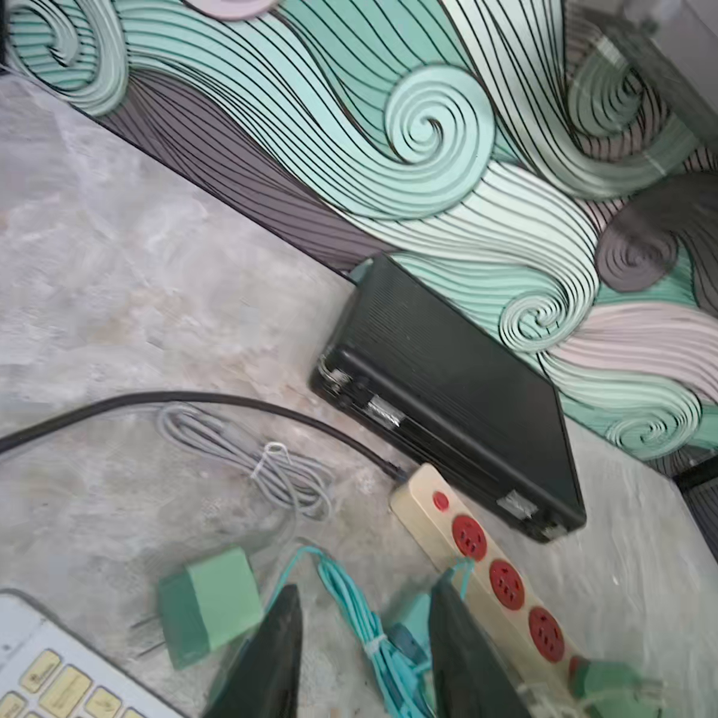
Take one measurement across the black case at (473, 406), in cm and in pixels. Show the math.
Actual size ≈ 29.3 cm
Endpoints: (340, 317), (575, 475)
Size in the image = √((575 - 340)² + (475 - 317)²) = 283 px
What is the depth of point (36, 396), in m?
0.250
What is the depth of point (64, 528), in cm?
21.9
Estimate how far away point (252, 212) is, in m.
0.528
